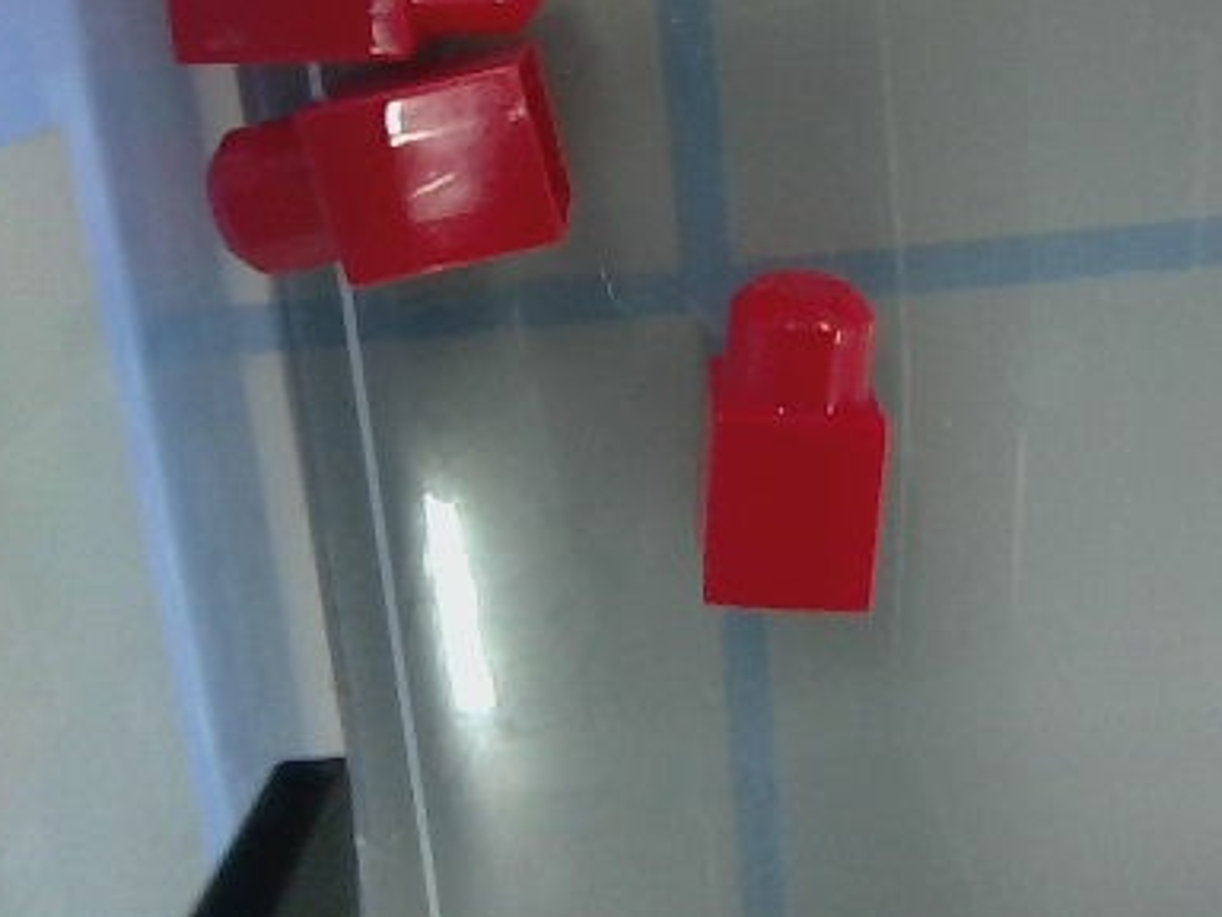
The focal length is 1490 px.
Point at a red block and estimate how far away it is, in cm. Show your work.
Pixel: (793, 447)
Edges: (785, 610), (810, 271)
Apparent size = √((810 - 785)² + (610 - 271)²) = 340 px
Actual size ≈ 6.3 cm
Distance from the camera = focal length · actual size / apparent size = 1490 · 6.3 / 340 = 27.6 cm
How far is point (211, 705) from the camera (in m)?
0.259
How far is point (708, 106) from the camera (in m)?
0.283
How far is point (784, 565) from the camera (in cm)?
27.4
